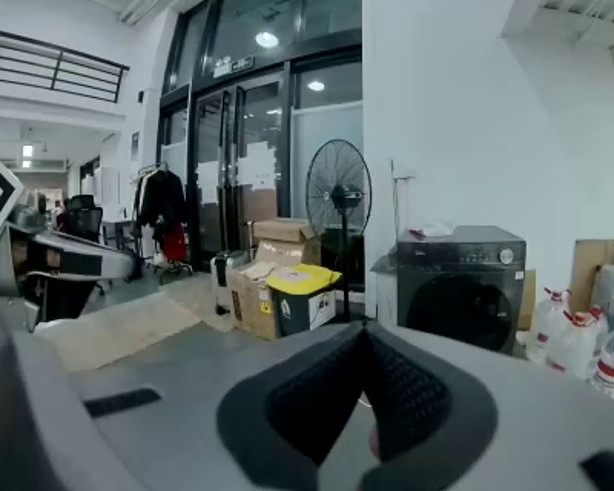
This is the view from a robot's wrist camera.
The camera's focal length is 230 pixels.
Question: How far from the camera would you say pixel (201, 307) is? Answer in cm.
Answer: 234.8 centimeters

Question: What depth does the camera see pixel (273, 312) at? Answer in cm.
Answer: 162.9 centimeters

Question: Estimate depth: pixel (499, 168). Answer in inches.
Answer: 49.3 inches

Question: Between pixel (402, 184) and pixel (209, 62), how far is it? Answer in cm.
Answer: 351.0 centimeters

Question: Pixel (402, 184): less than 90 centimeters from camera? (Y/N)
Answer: N

